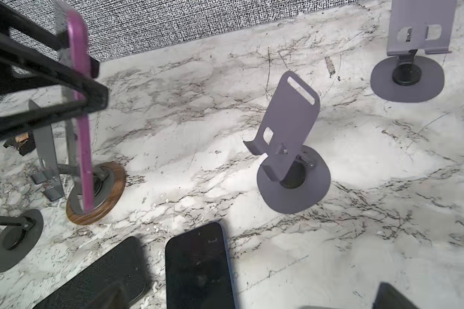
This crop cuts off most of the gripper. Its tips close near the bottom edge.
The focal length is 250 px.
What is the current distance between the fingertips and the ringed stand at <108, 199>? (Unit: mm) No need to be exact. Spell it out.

three hundred thirty-two millimetres

